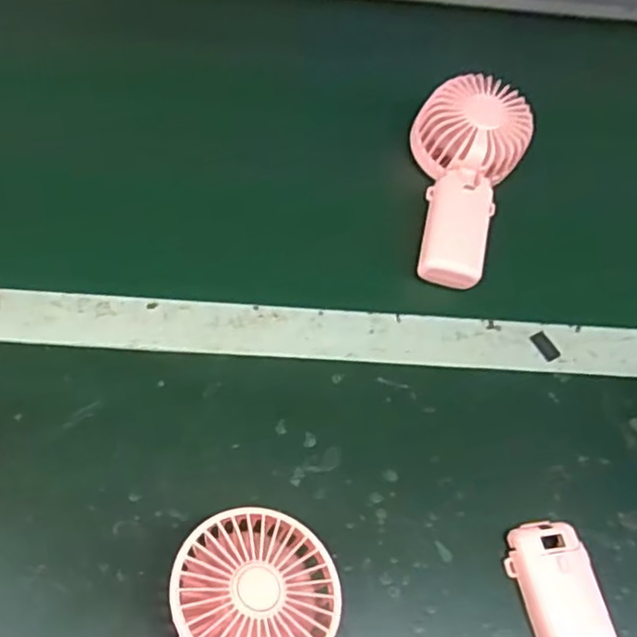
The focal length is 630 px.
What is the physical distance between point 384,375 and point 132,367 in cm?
17.2

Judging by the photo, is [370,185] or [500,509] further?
[370,185]

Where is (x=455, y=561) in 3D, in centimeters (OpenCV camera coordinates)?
(8.0, 15.1, 39.3)

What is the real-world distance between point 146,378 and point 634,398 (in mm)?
339

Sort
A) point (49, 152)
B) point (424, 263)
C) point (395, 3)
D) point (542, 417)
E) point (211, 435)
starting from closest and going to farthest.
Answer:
point (211, 435) → point (542, 417) → point (424, 263) → point (49, 152) → point (395, 3)

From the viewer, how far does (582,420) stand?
0.469 meters

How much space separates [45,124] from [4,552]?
0.436 m

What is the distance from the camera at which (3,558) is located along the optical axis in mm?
317

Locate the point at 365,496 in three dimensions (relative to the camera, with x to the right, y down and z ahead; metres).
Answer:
(0.027, 0.114, 0.398)

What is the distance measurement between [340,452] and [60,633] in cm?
20.4

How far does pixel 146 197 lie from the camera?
64.1 cm

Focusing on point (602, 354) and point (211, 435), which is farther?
point (602, 354)

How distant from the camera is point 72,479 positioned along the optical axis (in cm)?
35.4

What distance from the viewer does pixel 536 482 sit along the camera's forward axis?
439 millimetres

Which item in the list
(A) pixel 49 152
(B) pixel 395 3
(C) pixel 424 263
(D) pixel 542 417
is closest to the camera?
(D) pixel 542 417

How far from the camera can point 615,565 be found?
420 millimetres

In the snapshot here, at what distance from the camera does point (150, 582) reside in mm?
333

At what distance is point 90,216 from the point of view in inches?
24.42

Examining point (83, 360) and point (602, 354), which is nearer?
point (83, 360)

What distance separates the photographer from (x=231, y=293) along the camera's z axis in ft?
2.153

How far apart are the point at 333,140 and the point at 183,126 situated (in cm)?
14.8

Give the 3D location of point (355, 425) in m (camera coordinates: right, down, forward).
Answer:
(0.021, 0.073, 0.421)

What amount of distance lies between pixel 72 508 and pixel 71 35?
478mm
